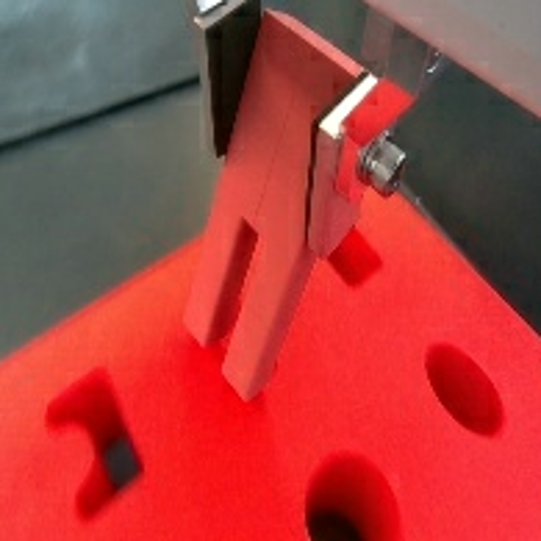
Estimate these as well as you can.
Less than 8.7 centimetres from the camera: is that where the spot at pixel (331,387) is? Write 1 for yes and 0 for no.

0

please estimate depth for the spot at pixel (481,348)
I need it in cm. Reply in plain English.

Maybe 20.4 centimetres.

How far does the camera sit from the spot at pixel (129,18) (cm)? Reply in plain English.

Its depth is about 35.3 centimetres.

